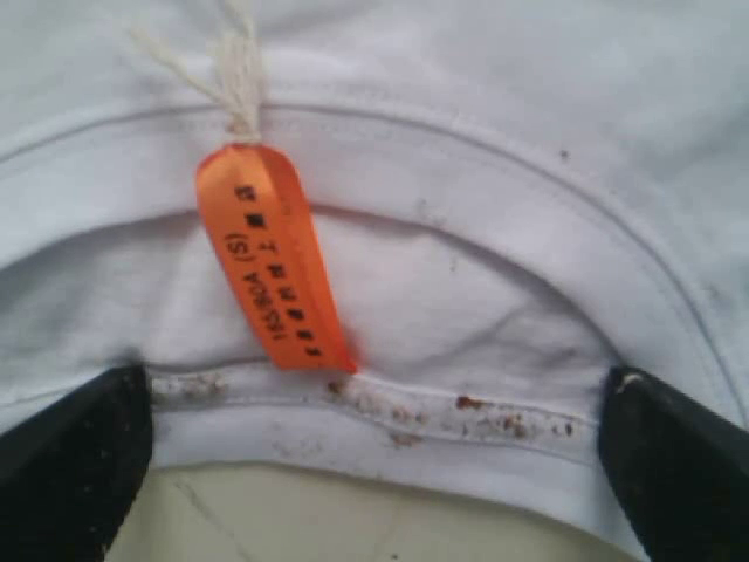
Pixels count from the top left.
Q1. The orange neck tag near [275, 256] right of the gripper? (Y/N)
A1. N

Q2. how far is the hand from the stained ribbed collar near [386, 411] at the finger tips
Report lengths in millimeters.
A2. about 3 millimeters

